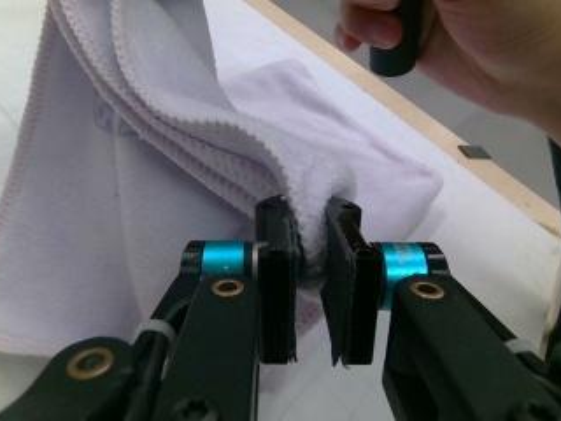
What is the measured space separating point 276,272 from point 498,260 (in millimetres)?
293

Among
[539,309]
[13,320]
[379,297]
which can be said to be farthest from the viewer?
[539,309]

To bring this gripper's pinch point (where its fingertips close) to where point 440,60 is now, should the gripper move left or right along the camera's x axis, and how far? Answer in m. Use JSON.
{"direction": "right", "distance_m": 0.068}

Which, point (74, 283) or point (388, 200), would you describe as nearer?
point (74, 283)

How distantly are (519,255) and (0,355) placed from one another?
1.174 feet

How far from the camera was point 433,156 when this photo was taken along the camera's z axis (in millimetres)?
384

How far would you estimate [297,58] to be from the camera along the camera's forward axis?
1.385ft

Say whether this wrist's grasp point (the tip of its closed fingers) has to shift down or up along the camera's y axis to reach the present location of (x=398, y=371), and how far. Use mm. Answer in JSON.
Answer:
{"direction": "down", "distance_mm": 23}

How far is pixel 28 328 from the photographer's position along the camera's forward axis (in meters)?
0.137

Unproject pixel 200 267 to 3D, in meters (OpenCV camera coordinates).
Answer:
(-0.017, 0.012, 0.080)

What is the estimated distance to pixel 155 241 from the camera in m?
0.146

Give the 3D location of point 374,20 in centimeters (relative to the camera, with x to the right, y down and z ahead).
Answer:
(3.9, -7.9, 15.9)

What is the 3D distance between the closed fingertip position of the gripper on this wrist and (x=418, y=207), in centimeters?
22.8

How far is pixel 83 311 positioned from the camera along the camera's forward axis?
0.148 m

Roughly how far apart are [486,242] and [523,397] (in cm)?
30.3

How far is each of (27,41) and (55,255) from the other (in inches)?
8.38

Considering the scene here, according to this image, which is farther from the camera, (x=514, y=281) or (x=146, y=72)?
(x=514, y=281)

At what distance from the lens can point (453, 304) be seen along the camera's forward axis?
0.067 meters

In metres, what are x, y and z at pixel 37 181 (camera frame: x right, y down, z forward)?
(-0.101, -0.012, 0.154)

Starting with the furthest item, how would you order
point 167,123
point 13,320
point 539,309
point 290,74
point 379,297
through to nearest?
1. point 290,74
2. point 539,309
3. point 13,320
4. point 167,123
5. point 379,297

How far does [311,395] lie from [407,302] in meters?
0.133

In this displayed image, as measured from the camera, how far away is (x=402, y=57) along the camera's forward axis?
176 millimetres

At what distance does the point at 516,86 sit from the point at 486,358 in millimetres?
157

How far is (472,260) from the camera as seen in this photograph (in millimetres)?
294

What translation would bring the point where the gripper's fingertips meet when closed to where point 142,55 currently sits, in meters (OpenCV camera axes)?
(-0.050, -0.057, 0.005)

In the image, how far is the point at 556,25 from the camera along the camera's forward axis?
0.141 m

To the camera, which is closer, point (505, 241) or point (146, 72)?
point (146, 72)
